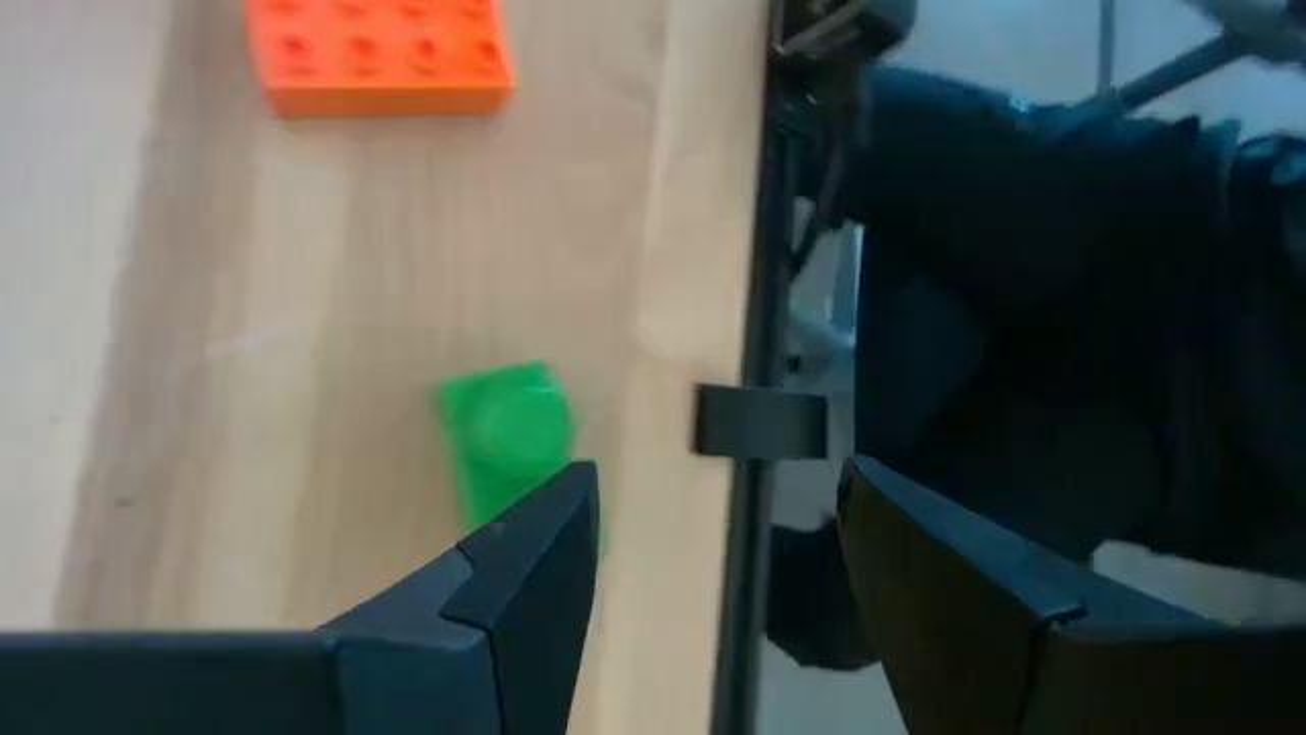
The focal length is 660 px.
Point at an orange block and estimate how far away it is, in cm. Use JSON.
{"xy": [356, 58], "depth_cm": 17.9}
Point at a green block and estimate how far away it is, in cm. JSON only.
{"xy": [505, 411], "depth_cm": 17.7}
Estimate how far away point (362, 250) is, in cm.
19.5
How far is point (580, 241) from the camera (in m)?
0.229
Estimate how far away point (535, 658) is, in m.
0.070
